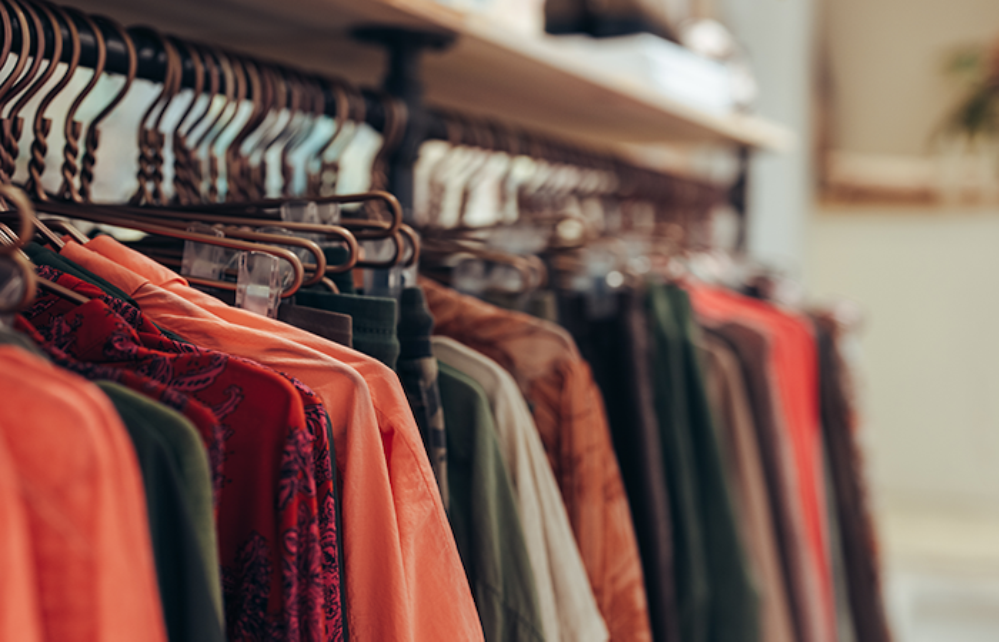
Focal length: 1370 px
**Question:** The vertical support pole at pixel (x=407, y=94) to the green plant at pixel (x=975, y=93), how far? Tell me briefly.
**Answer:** The distance is about 2.62 m.

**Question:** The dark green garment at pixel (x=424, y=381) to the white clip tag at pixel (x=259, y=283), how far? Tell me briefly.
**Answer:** The distance is about 0.14 m.

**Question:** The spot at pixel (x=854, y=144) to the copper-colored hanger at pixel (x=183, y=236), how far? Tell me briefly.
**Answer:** The distance is about 3.26 m.

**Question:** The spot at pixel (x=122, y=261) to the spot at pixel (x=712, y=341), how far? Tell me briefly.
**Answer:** The distance is about 0.72 m.

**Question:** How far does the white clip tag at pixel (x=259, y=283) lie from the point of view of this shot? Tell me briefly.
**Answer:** That's 0.95 m.

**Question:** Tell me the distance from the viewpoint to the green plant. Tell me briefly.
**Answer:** Looks like 3.53 m.

